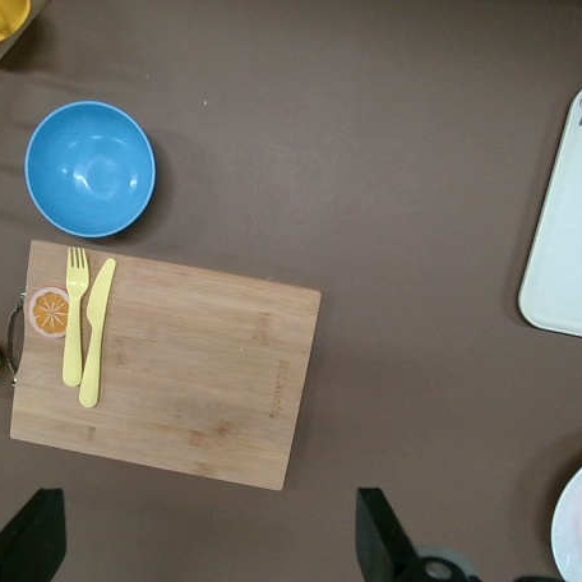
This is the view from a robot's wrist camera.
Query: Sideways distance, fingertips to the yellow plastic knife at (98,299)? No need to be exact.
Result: About 6 inches left.
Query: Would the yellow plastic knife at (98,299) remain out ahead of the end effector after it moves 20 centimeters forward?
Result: yes
